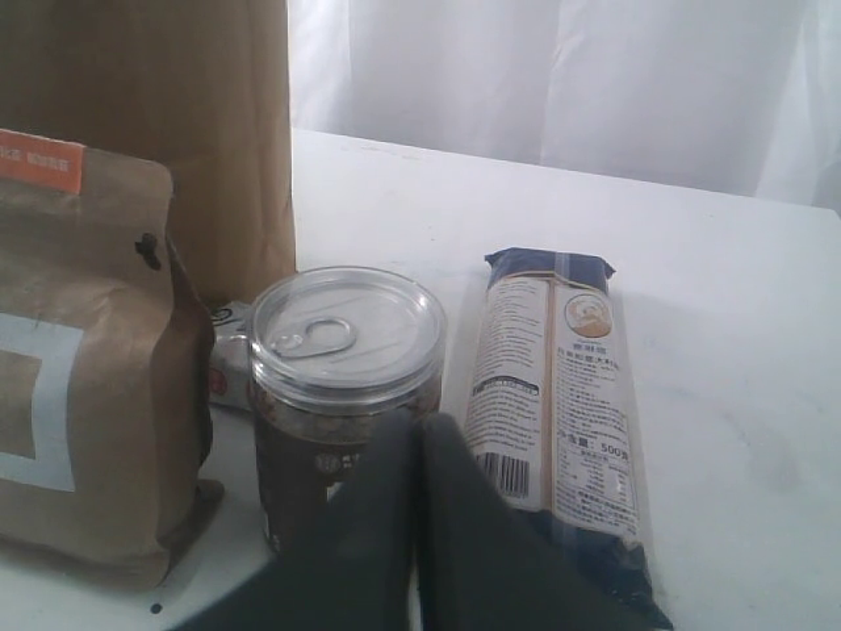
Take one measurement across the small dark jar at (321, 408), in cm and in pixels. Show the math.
Actual size ≈ 7.4 cm
Edge pixels: (253, 410), (438, 406)
Size in pixels = √((438 − 253)² + (410 − 406)²) = 185 px
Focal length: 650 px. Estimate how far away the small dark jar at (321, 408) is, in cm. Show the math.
Depth = focal length × actual size ÷ size in pixels = 650 × 7.4 ÷ 185 = 26.0 cm
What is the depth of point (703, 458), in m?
0.372
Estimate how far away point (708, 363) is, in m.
0.449
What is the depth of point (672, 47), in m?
0.714
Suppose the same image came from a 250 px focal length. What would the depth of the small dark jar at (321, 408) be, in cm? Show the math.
Depth = focal length × actual size ÷ size in pixels = 250 × 7.4 ÷ 185 = 10.0 cm
